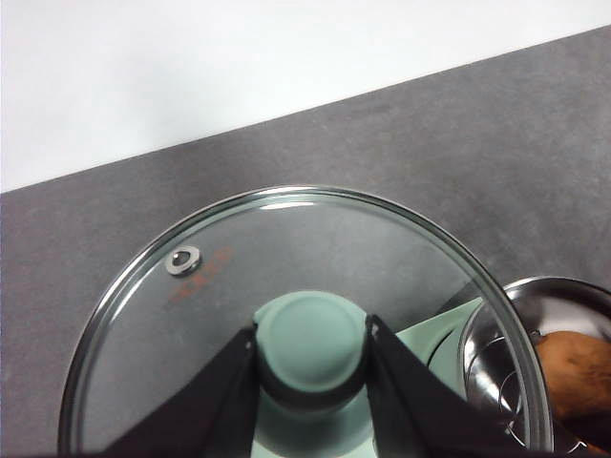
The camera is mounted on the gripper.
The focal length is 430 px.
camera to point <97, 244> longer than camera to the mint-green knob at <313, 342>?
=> yes
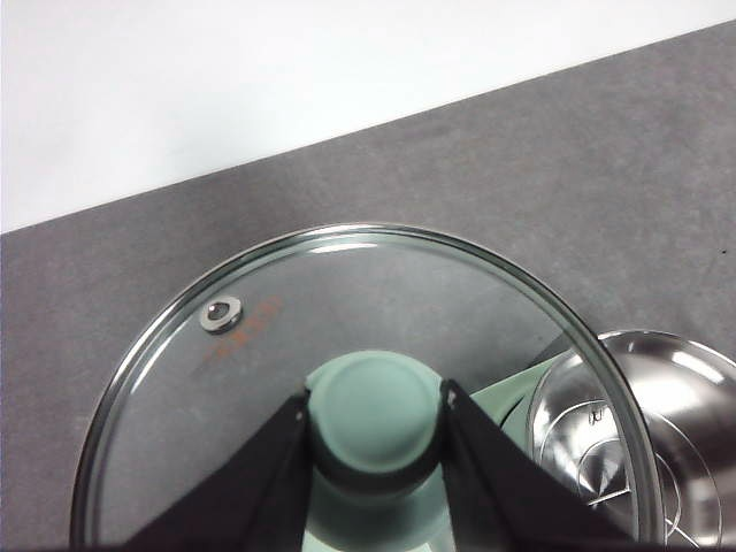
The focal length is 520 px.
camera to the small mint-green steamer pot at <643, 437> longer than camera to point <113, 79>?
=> no
